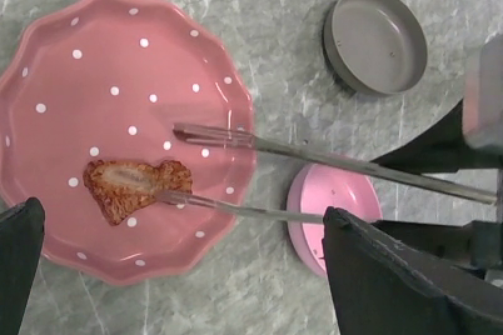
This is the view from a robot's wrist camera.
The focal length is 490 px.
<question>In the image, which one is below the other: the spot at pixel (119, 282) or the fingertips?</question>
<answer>the spot at pixel (119, 282)</answer>
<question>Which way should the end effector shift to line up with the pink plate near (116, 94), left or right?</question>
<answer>left</answer>
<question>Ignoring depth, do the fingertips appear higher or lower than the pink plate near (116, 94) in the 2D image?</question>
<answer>lower</answer>
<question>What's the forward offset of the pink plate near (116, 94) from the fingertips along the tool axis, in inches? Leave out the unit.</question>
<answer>6.6</answer>
